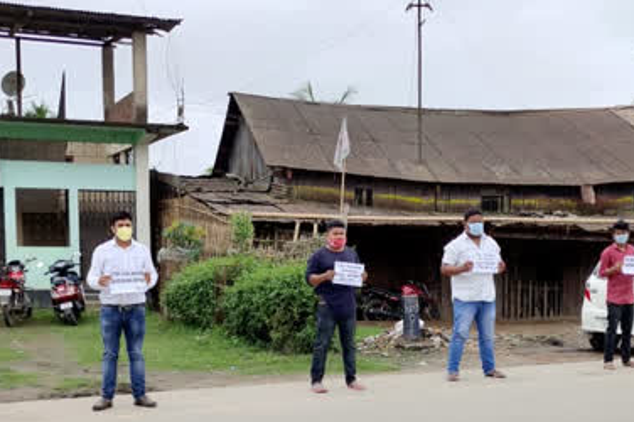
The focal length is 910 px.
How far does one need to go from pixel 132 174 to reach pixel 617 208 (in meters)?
11.7

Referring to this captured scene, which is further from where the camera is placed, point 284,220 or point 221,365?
point 284,220

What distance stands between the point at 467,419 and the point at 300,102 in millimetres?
17974

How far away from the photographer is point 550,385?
961cm

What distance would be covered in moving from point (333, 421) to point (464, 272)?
3.14 meters

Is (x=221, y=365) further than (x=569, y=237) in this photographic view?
No

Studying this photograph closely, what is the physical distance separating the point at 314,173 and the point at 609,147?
8.62m

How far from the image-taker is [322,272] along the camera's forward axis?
9.57 m

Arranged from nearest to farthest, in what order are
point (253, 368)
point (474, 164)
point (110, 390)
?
point (110, 390) → point (253, 368) → point (474, 164)

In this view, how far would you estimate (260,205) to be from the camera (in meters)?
19.2

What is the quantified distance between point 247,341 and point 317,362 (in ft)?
12.4

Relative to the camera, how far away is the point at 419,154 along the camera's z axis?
22433mm

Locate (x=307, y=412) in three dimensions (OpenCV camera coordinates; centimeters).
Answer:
(-8, 183, 812)

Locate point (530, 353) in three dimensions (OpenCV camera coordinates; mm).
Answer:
(3184, 2121, 13233)

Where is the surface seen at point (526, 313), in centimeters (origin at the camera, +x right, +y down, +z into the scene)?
(476, 230, 2018)

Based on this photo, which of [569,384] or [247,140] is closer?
[569,384]

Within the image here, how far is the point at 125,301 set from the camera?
340 inches

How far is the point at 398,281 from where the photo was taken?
2038cm

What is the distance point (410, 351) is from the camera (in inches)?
513

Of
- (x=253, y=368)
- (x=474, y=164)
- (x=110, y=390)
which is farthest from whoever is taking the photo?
(x=474, y=164)

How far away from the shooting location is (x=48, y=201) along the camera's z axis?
20.2 metres

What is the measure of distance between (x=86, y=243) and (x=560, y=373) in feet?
41.6

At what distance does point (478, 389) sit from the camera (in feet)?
31.0
